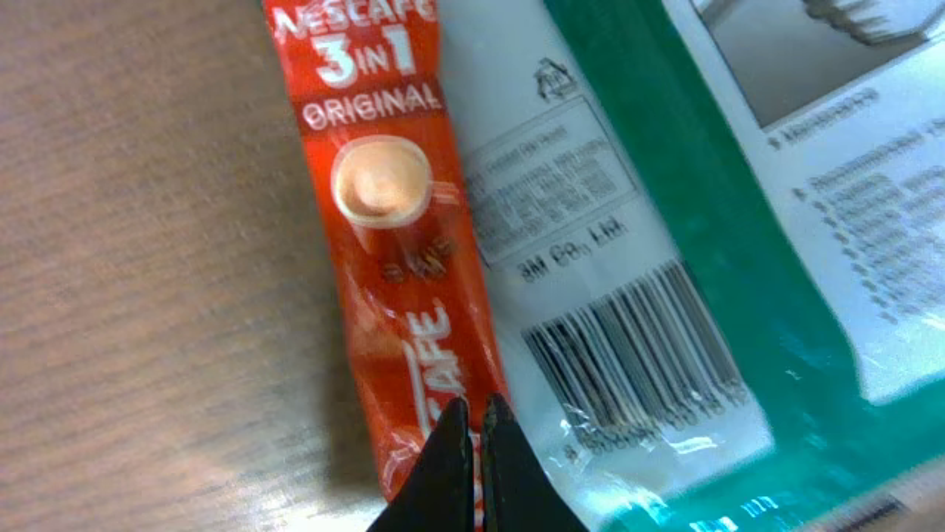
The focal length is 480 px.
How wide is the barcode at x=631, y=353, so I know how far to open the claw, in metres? 0.034
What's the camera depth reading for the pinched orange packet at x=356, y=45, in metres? 0.088
